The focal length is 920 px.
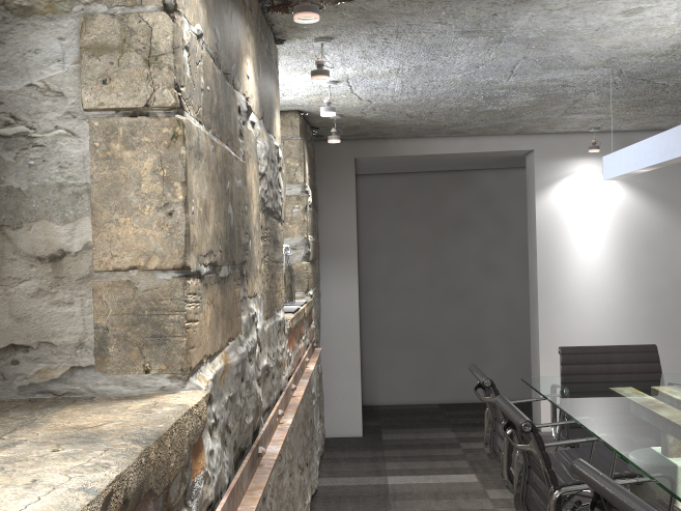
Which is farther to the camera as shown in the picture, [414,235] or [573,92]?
[414,235]

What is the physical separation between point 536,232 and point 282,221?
3.47 meters

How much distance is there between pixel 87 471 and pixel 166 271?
611mm

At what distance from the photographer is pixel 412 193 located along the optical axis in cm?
798

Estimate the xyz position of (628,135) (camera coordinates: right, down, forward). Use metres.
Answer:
(2.07, -0.86, 6.59)

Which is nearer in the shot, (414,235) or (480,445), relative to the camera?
(480,445)

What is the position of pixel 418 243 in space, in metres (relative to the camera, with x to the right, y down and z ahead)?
(0.68, -0.11, 7.98)

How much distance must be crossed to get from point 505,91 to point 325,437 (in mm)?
2970

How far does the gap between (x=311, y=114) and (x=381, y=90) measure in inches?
32.4

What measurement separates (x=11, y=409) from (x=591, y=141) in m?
5.50

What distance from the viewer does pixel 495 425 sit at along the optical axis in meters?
3.81

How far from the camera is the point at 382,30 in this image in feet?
11.4

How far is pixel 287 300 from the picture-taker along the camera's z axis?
4.60 meters

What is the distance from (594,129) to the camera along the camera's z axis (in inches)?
251

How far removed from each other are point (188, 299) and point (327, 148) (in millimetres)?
5094

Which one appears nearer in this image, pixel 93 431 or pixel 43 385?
pixel 93 431

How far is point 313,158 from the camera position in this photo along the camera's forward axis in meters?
6.37

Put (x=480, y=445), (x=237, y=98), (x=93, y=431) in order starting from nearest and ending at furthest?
1. (x=93, y=431)
2. (x=237, y=98)
3. (x=480, y=445)

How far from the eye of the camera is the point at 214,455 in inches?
68.1

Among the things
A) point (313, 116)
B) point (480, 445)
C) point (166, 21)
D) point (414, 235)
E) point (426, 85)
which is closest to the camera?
point (166, 21)

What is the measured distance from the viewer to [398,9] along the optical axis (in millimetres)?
3182

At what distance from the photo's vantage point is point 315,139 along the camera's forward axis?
6.60 metres

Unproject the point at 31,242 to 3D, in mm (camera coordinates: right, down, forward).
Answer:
(-533, -23, 1595)
